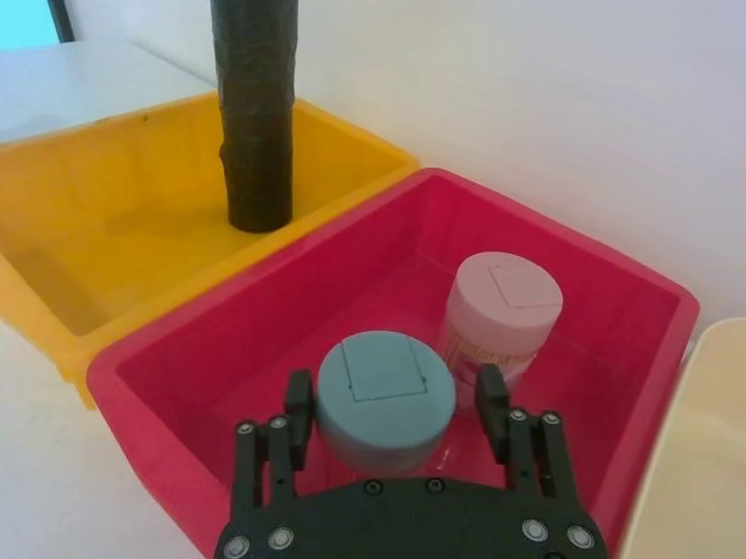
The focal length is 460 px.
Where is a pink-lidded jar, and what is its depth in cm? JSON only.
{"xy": [504, 312], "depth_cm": 19.8}
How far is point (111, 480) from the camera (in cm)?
20.3
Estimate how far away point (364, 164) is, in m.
0.336
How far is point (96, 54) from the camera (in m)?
0.538
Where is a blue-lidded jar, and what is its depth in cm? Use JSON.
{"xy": [384, 397], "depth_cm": 15.4}
